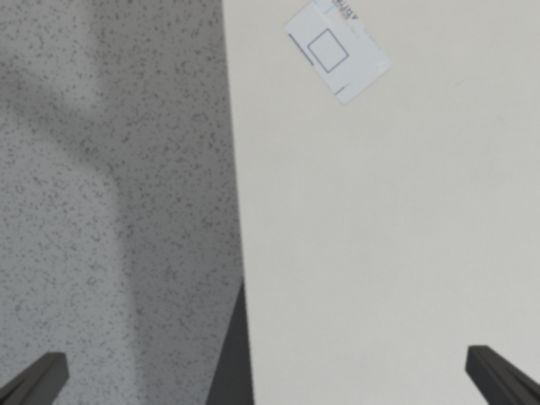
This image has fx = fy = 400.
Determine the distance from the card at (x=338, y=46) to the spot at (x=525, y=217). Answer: 9.1 in
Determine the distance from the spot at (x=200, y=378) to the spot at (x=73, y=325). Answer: 17.4 in
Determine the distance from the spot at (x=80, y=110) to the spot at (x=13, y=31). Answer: 10.9 in
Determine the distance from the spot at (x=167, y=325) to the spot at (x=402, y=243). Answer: 41.9 in
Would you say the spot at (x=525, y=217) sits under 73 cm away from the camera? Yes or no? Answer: yes
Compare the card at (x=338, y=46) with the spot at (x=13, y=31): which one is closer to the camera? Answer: the card at (x=338, y=46)
